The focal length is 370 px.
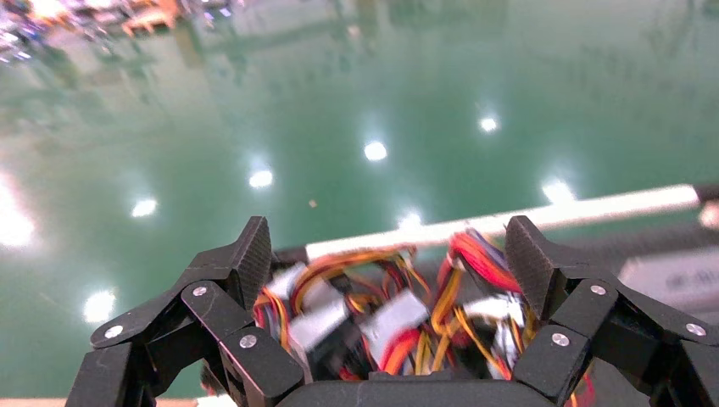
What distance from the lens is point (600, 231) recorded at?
0.574 meters

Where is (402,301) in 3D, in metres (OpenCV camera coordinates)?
(0.036, 0.084, 0.332)

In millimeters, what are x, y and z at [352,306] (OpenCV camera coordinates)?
(-9, 90, 336)

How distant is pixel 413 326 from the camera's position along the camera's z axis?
313 millimetres

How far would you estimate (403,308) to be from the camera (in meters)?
0.328

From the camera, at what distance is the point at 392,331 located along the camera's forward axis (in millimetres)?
315

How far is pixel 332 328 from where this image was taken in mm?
324

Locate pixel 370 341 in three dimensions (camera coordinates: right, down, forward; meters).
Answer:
(0.008, 0.114, 0.316)

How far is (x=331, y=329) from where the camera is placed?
32.4 centimetres

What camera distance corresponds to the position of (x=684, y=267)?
417 millimetres

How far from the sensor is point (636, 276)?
42.4 cm

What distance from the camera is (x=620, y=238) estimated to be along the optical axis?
0.559 meters
